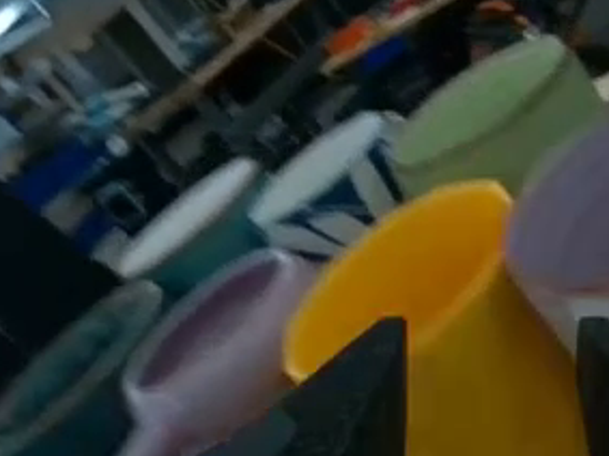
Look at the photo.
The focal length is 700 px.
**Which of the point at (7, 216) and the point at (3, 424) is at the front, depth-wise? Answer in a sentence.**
Between the point at (3, 424) and the point at (7, 216), the nearer to the camera turns out to be the point at (3, 424).

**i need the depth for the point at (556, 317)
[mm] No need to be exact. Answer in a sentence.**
The point at (556, 317) is at a depth of 157 millimeters.

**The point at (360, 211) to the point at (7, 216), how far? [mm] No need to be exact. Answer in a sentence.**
The point at (360, 211) and the point at (7, 216) sit about 4391 millimeters from each other.

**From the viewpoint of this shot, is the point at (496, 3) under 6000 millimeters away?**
Yes.

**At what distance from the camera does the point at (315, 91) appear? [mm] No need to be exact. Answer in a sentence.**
Seen from the camera, the point at (315, 91) lies at a depth of 4049 millimeters.

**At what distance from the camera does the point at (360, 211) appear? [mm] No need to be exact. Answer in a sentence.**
The point at (360, 211) appears at a camera distance of 312 millimeters.

